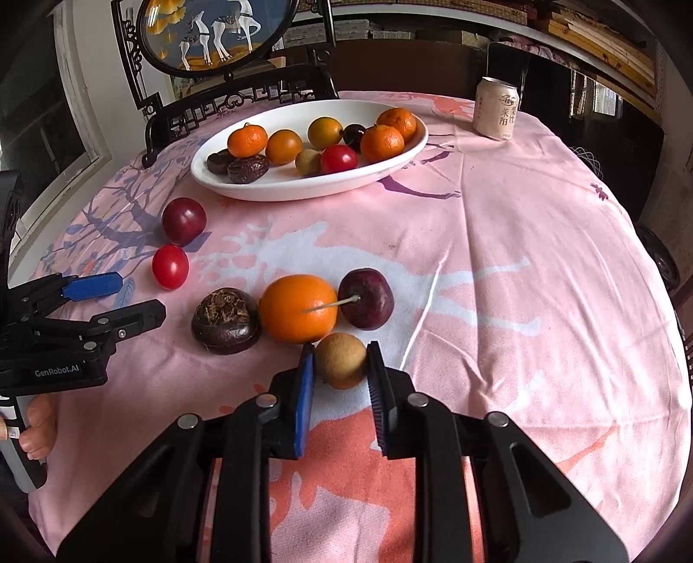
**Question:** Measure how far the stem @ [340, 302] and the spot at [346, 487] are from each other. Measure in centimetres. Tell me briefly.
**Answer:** Somewhere around 8.6 centimeters.

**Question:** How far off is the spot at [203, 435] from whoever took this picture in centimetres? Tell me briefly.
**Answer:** 6.1 centimeters or so.

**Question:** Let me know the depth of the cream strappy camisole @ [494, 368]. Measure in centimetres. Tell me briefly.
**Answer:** This photo doesn't show any cream strappy camisole.

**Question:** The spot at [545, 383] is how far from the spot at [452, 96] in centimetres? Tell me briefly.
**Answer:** It comes to 111.7 centimeters.

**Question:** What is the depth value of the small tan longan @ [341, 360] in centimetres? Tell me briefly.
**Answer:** Roughly 10.7 centimeters from the viewpoint.

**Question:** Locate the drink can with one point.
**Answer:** [496, 108]

